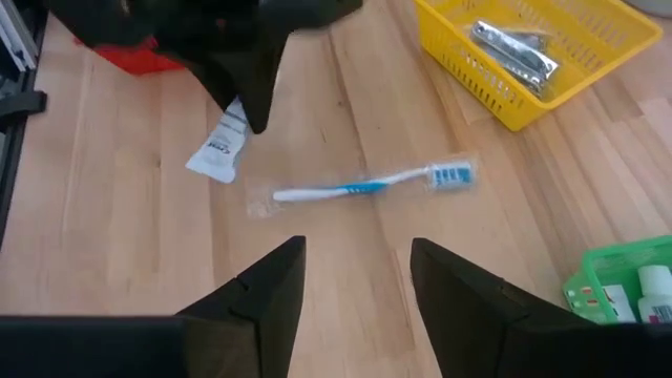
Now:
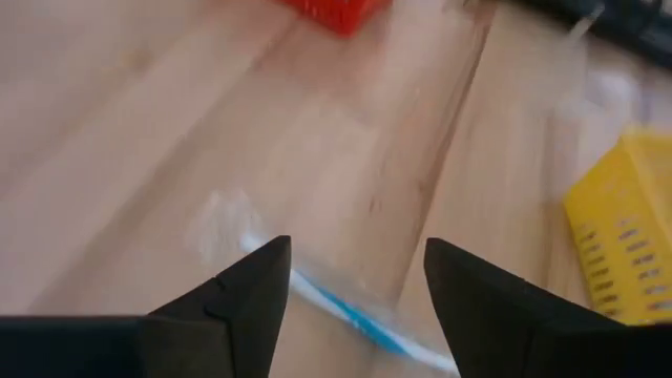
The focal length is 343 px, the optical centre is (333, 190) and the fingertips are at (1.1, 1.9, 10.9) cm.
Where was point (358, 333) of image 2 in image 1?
[355, 194]
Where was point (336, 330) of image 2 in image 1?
[345, 200]
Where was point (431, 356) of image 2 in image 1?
[400, 176]
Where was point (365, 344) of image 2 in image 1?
[362, 196]
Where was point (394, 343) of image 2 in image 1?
[377, 184]
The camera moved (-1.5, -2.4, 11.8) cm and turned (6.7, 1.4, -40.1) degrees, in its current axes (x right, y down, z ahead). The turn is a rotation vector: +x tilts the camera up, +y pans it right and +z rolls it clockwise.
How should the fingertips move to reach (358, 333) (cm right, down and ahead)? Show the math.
Same point in image 1: (355, 194)
Lens distortion: small
Corrected for the turn = (355, 194) rotated by (-6.7, -1.4, 40.1) degrees = (326, 242)
Disparity in y = 242 - 333 = -91 px
Pixels from centre = 242 - 190 = 52 px
Depth = (focal length · move down - pixels from centre · move ahead) / disparity = (343 · (-2.4) - 52 · 11.8) / (-91) = (-823.2 - 613.6) / (-91) = -1436.8 / (-91) = 15.8 cm
Right of the camera = (x - centre x) · depth / focal length = (358 - 333) · 15.8 / 343 = 1.2 cm
Down from the camera = (y - centre y) · depth / focal length = (333 - 190) · 15.8 / 343 = 6.6 cm
From the fingertips = (right, down, depth) - fingertips = (1.2, 6.6, 15.8) - (1.1, 1.9, 10.9) = (0.1, 4.7, 4.9) cm
Between the fingers? no
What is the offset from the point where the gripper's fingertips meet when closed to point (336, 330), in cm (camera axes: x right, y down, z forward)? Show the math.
Same point in image 1: (345, 200)
Lens distortion: small
Corrected for the turn = (345, 200) rotated by (-6.7, -1.4, 40.1) degrees = (314, 240)
Disparity in y = 240 - 330 = -90 px
Pixels from centre = 240 - 190 = 50 px
Depth = (focal length · move down - pixels from centre · move ahead) / disparity = (343 · (-2.4) - 50 · 11.8) / (-90) = (-823.2 - 590) / (-90) = -1413.2 / (-90) = 15.7 cm
Right of the camera = (x - centre x) · depth / focal length = (336 - 333) · 15.7 / 343 = 0.1 cm
Down from the camera = (y - centre y) · depth / focal length = (330 - 190) · 15.7 / 343 = 6.4 cm
From the fingertips = (right, down, depth) - fingertips = (0.1, 6.4, 15.7) - (1.1, 1.9, 10.9) = (-1.0, 4.5, 4.8) cm
Between the fingers? no
